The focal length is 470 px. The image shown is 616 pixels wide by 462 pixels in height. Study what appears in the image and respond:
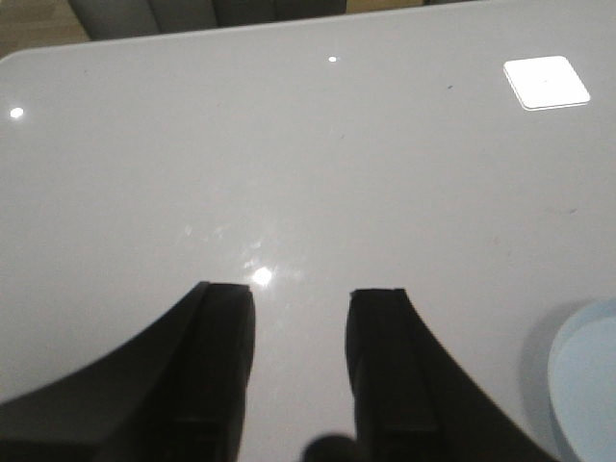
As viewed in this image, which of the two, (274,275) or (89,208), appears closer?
(274,275)

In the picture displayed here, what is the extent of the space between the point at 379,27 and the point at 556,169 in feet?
1.063

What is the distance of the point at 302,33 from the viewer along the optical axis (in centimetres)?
69.0

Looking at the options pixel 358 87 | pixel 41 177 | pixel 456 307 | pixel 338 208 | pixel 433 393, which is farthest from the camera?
pixel 358 87

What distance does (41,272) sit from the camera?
47.6 cm

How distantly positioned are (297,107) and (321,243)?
0.205 meters

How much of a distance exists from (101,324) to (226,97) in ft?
1.047

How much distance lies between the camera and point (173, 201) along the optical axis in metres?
0.521

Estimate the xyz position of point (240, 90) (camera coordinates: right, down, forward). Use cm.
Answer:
(-9.0, -15.6, 62.3)

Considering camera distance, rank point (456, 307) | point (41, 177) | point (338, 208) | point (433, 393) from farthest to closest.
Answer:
point (41, 177), point (338, 208), point (456, 307), point (433, 393)

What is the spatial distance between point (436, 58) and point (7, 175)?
1.825ft

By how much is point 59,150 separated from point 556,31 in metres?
0.679

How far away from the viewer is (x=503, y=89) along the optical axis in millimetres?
602

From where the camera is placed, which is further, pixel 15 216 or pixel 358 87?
pixel 358 87

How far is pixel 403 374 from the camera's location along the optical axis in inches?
3.35

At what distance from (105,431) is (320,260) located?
413 mm

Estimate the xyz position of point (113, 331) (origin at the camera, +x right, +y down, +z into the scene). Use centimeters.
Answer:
(-18.0, 11.2, 43.7)

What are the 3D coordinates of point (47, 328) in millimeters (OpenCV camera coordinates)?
(-242, 110, 441)

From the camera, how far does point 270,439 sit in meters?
0.379

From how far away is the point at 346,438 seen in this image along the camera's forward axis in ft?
1.237

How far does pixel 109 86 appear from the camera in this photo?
638mm

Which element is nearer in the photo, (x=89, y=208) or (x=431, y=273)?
(x=431, y=273)

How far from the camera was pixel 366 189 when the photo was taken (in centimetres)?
52.0
